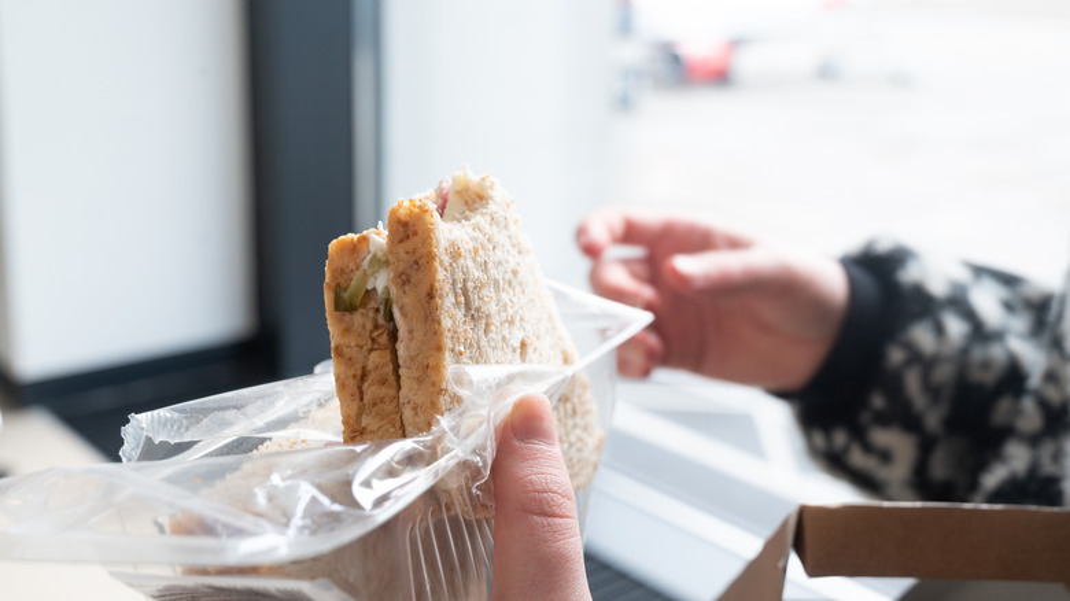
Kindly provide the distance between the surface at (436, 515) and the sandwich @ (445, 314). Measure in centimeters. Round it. ~5 cm
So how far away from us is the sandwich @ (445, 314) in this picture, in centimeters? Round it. ~36 cm
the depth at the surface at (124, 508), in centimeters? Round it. ~32 cm
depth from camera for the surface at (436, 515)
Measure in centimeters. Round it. ~36 cm
